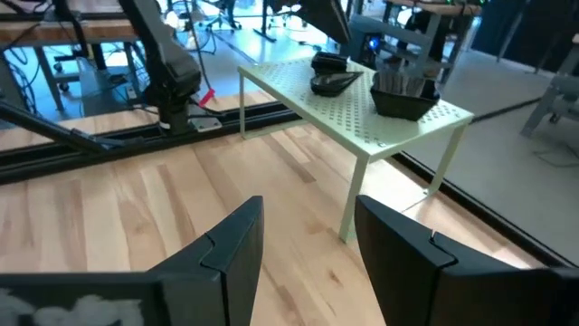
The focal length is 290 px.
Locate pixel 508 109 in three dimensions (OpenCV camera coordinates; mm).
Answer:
(2379, -561, 3126)

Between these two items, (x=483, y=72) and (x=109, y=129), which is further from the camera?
(x=483, y=72)

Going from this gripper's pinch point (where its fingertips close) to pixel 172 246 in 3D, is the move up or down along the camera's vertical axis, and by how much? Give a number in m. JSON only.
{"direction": "down", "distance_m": 0.093}

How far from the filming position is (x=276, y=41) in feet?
13.99

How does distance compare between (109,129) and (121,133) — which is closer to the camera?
(121,133)

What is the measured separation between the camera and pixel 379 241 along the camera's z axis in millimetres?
85

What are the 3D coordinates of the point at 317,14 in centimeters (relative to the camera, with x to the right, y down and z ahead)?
(3.7, -18.4, 36.8)

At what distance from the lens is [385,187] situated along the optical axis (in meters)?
0.52

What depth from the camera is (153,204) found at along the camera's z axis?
44.0 cm

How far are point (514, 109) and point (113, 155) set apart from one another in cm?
385.7

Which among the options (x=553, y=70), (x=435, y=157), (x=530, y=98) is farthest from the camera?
(x=553, y=70)

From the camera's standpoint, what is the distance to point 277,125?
0.66 meters

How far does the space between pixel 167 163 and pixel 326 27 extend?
0.35 metres

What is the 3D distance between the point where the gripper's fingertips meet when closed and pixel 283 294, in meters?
0.27

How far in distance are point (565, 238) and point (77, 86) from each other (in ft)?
11.60

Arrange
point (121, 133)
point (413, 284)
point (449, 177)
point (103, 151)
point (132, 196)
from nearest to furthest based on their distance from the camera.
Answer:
point (413, 284), point (132, 196), point (103, 151), point (121, 133), point (449, 177)

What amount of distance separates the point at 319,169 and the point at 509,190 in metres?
2.03

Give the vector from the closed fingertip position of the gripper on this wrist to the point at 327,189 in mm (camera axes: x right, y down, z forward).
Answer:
(58, 30, 390)

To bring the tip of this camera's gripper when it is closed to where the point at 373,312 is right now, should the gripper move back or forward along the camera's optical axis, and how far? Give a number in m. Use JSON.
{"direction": "forward", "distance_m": 0.224}

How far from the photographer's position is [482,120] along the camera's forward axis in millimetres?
2820

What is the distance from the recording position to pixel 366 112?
0.41 metres

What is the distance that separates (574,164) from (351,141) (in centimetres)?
291.8

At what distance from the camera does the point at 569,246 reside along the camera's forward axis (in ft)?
5.23

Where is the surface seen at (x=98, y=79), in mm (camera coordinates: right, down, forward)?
(-1619, -700, 2486)

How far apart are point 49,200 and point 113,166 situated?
0.340 feet

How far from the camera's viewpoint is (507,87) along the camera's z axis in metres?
3.68
